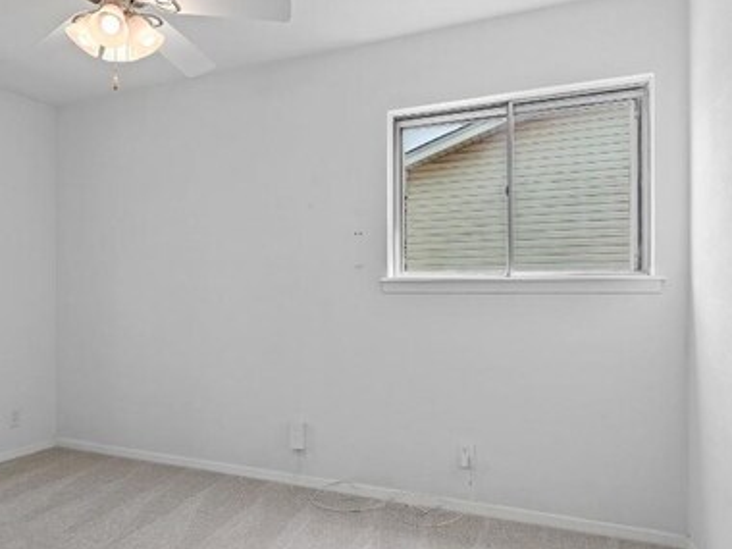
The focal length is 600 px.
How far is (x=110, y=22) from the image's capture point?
2140 millimetres

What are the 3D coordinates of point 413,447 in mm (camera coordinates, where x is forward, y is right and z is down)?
(3329, 242, 952)

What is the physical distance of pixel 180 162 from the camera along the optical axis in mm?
3882

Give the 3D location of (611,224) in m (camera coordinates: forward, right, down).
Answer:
(3.16, 1.18, -0.24)

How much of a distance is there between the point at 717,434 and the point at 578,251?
1094 mm

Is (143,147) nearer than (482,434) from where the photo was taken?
No

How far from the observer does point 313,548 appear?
271 cm

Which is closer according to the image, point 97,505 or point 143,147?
point 97,505

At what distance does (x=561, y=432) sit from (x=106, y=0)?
279 centimetres

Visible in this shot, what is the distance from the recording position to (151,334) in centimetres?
395

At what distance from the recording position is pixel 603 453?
9.95ft

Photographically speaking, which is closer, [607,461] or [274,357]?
[607,461]

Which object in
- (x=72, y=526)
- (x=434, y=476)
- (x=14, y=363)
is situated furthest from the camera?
(x=14, y=363)

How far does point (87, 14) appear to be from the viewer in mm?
2139

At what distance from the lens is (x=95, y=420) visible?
4095 millimetres

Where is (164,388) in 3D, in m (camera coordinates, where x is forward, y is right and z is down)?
(3.90, -1.38, 0.78)

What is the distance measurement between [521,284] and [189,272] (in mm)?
2063

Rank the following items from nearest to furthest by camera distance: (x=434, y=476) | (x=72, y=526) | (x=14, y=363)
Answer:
(x=72, y=526) < (x=434, y=476) < (x=14, y=363)

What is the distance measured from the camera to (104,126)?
4100mm

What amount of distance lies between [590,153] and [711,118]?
74cm

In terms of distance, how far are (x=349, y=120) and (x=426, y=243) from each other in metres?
0.84

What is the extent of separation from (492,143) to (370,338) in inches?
49.1

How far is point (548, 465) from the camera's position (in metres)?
3.11
